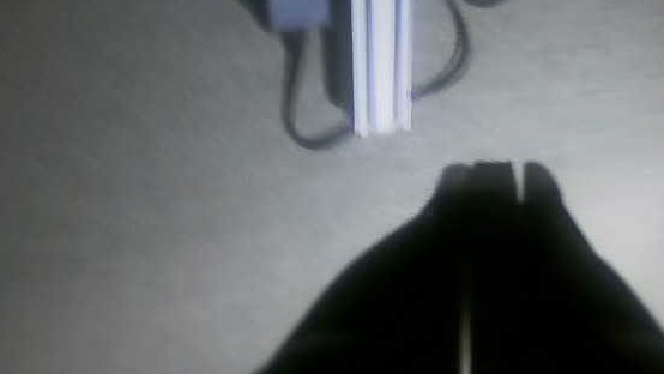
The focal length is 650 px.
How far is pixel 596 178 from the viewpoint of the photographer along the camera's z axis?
0.864m

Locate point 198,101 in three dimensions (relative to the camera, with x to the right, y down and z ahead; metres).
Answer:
(-0.118, -0.079, 0.671)

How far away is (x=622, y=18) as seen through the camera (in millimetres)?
723

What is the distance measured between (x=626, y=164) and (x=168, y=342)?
64.1 cm

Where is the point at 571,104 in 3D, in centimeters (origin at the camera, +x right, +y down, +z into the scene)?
(29.7, -10.5, 78.0)

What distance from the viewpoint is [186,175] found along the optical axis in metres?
0.712

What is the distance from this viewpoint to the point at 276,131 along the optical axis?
2.308 feet

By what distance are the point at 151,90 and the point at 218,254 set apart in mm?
205

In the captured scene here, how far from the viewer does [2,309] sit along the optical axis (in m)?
0.754

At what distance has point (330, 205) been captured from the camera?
2.536 feet

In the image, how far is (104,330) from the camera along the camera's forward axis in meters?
0.800

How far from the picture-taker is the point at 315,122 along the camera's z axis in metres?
0.707

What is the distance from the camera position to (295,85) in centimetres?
68.1

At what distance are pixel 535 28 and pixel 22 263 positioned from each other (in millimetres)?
579

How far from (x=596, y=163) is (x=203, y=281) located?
0.524m

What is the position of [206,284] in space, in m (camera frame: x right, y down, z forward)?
(-0.135, 0.114, 0.795)

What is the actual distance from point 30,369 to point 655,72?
81.7 cm

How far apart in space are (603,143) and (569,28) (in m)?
0.190
